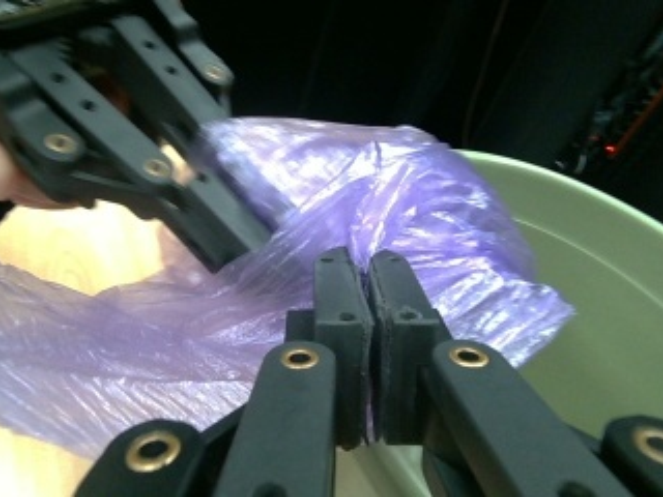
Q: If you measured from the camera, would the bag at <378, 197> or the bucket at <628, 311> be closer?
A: the bag
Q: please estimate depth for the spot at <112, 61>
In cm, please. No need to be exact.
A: 15 cm
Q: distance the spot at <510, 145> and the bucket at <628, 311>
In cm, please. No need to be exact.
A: 146 cm
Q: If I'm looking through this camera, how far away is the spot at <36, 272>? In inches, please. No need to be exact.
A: 14 in
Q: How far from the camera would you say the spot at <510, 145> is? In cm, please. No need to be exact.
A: 158 cm
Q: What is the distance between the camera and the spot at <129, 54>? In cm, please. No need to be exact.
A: 15 cm
